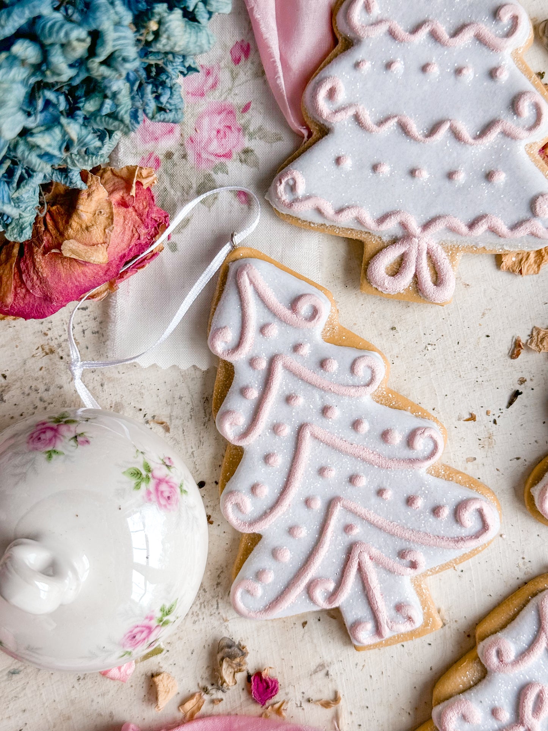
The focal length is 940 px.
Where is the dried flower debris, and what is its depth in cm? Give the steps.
Pixel: (230, 661)
Opposite edges: (227, 689), (233, 640)
Size in pixels = √((233 - 227)² + (689 - 640)²) = 49 px
True size ≈ 1.4 cm
Depth = focal length × true size / size in pixels = 940 × 1.4 / 49 = 26.9 cm
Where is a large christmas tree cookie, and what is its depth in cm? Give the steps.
Pixel: (328, 465)
Opposite edges: (235, 251), (408, 637)
Size in pixels = √((408 - 235)² + (637 - 251)²) = 423 px
True size ≈ 11.3 cm
Depth = focal length × true size / size in pixels = 940 × 11.3 / 423 = 25.1 cm
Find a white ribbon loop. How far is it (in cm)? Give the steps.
Pixel: (185, 304)
Opposite edges: (75, 387), (250, 192)
Size in pixels = √((250 - 75)² + (387 - 192)²) = 262 px
True size ≈ 7.2 cm
Depth = focal length × true size / size in pixels = 940 × 7.2 / 262 = 25.8 cm
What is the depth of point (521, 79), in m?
0.24
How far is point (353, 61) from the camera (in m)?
0.25
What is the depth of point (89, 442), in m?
0.23
